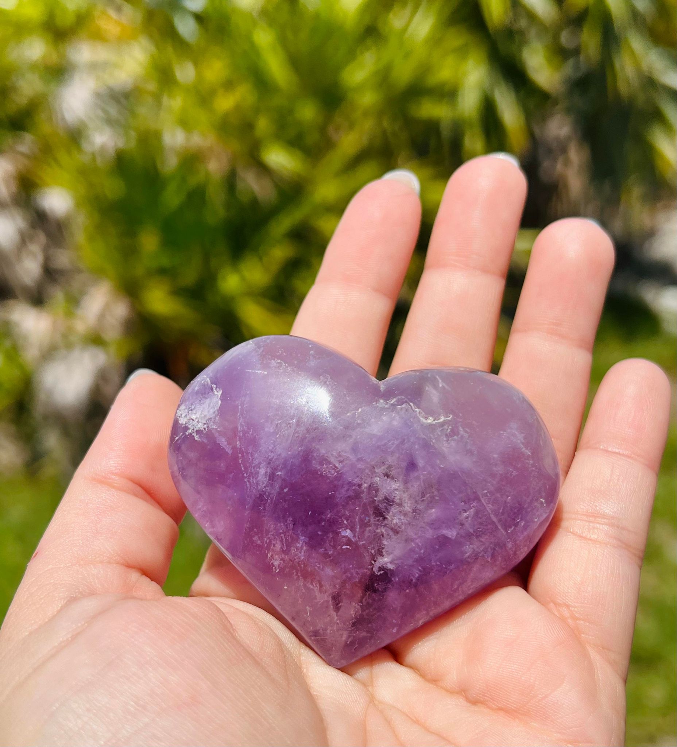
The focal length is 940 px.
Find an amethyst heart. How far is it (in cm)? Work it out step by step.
Pixel: (360, 486)
Edge pixels: (169, 449), (545, 521)
Apparent span = sqrt((545 - 169)^2 + (521 - 449)^2) = 383 px
Real span ≈ 6.3 cm
Distance = focal length * real span / apparent span = 940 * 6.3 / 383 = 15.5 cm
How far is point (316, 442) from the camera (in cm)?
15.3
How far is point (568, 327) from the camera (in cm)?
18.1
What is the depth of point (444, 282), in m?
0.189
